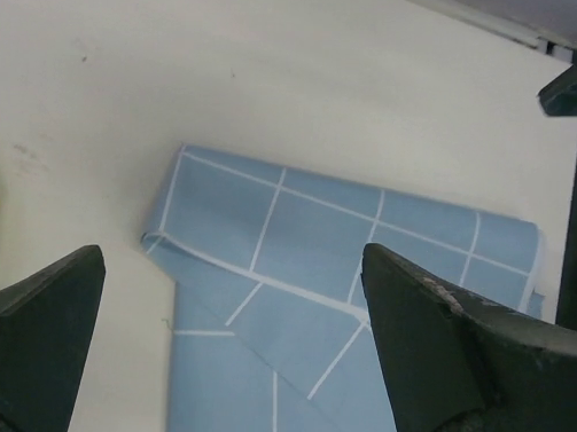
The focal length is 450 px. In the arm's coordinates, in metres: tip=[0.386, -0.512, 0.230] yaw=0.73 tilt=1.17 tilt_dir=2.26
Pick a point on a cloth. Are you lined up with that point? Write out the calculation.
Cloth: pixel (278, 390)
Where the gripper would land, going straight down: (209, 295)
Gap right in the picture: about 0.051 m
Gap up in the picture: about -0.069 m
Picture right, in the arm's axes = (cos(yaw), sin(yaw)) = (cos(0.73), sin(0.73)) = (0.745, 0.667)
Picture up, in the arm's axes = (-sin(yaw), cos(yaw)) = (-0.667, 0.745)
Move = gap right * picture right + gap up * picture up = 0.051 * (0.745, 0.667) + (-0.069) * (-0.667, 0.745) = (0.084, -0.017) m
Goal = tip + move = (0.386, -0.512) + (0.084, -0.017) = (0.470, -0.529) m
Distance to move = sqrt(0.084^2 + (-0.017)^2) = 0.086 m
Lined up (within 0.02 m)? 0.086 >= 0.02, so no
